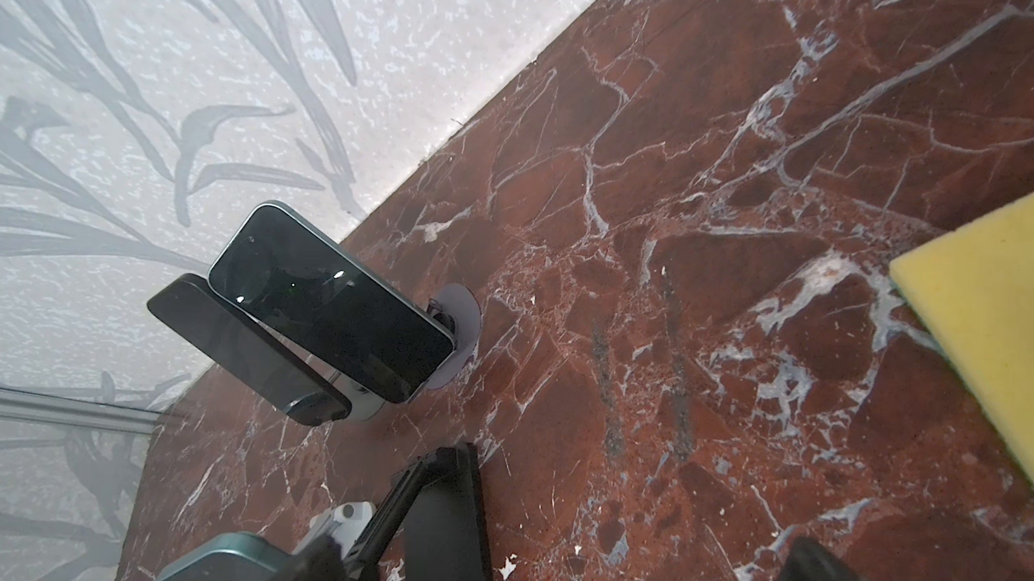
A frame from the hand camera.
**need width of the phone at <283, 272>
Use a full sentence.**
The span of the phone at <283, 272> from edge to edge is 7.0 centimetres.

